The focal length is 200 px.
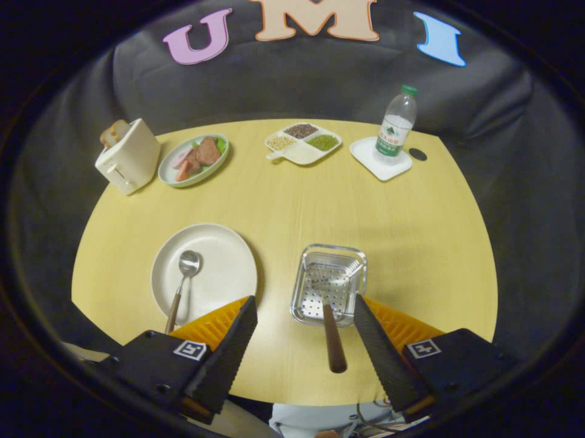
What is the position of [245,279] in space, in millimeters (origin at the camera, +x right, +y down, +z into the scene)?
(-77, 112, 305)

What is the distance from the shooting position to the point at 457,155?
51.9 cm

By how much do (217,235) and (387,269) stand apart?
310 millimetres

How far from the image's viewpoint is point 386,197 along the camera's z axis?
14.90 inches

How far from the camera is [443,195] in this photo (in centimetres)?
36.4

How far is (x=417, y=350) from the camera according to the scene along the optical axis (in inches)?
2.14

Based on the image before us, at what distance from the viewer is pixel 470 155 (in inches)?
19.16

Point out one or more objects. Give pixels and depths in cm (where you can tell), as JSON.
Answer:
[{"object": "wire cutlery holder", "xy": [330, 283]}, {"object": "spoon", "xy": [182, 286], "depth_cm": 30.7}, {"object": "fork", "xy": [334, 344]}, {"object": "white plate", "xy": [220, 274], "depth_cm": 31.7}, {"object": "yellow table", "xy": [306, 201], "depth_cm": 39.5}]

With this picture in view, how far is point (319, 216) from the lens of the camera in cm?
37.3

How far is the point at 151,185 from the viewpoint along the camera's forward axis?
484 millimetres

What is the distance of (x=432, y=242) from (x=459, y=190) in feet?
0.68

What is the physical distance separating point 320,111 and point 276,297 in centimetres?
65.4

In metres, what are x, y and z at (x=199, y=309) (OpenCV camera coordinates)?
(-0.164, 0.174, 0.284)

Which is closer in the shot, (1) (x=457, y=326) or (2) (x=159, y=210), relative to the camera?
(1) (x=457, y=326)

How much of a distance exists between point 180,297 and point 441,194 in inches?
22.94

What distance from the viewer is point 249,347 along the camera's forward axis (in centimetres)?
25.4

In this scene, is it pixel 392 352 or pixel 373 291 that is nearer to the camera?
pixel 392 352

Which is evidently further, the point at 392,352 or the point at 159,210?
the point at 159,210
